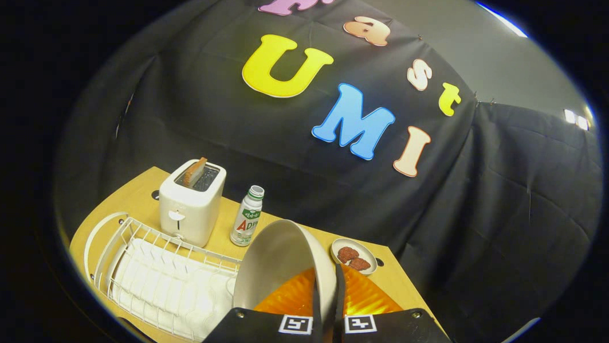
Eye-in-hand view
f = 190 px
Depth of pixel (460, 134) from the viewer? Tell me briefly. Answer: Pixel (460, 134) sits 0.947m from the camera.
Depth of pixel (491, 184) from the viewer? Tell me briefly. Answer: Pixel (491, 184) sits 0.659m from the camera.
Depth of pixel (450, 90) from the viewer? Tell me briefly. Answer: Pixel (450, 90) sits 0.856m from the camera.
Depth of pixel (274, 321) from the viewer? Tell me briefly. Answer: Pixel (274, 321) sits 0.055m from the camera.
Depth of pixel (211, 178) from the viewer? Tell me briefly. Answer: Pixel (211, 178) sits 0.455m from the camera.
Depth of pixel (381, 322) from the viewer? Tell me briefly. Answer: Pixel (381, 322) sits 0.048m from the camera.
